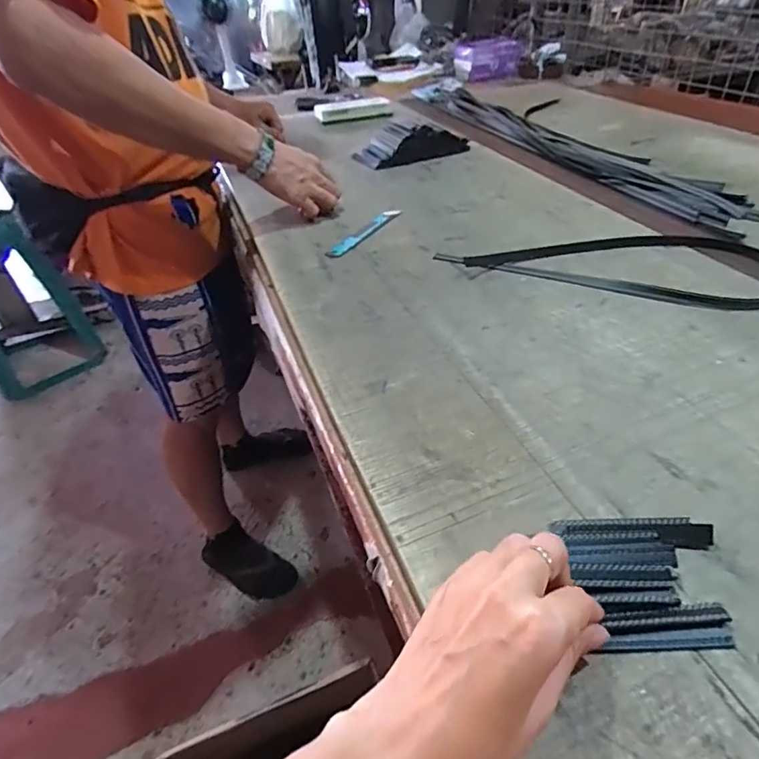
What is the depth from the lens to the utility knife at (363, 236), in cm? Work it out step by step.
Edges: (329, 257), (397, 210)
Physical span across the line of sight ≈ 12.1 cm
Span in pixels = √((397 - 329)² + (257 - 210)²) = 83 px
Focal length ≈ 490 px
Distance = focal length × physical span / span in pixels = 490 × 12.1 / 83 = 71.4 cm
